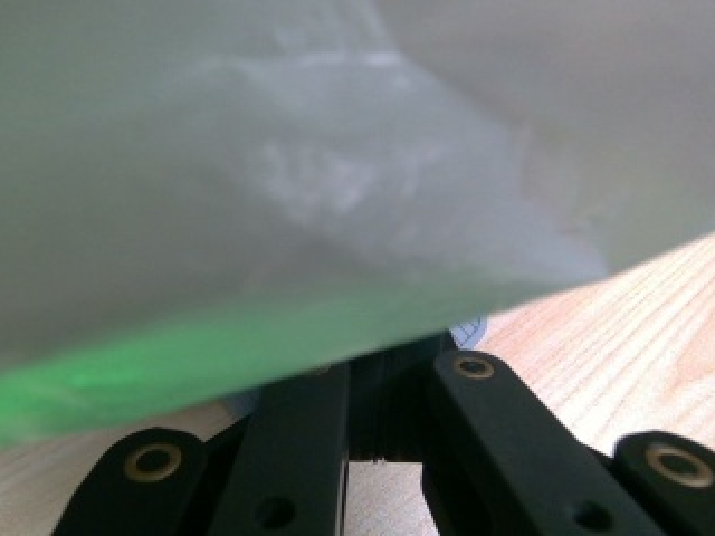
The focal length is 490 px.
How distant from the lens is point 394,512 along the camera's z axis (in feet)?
0.307

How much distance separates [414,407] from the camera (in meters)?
0.075

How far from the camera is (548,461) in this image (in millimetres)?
49

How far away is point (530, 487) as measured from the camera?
0.045m

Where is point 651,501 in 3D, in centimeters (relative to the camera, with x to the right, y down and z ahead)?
(2.8, 2.3, 4.8)

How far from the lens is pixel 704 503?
4.7 centimetres

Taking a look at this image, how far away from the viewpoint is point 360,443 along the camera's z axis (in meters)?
0.076

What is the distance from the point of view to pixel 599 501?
0.145ft

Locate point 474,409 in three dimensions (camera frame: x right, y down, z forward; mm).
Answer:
(13, 16, 57)

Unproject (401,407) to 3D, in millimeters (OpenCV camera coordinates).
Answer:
(7, 22, 75)

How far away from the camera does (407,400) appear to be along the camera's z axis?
2.96 inches

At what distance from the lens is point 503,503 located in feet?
0.151
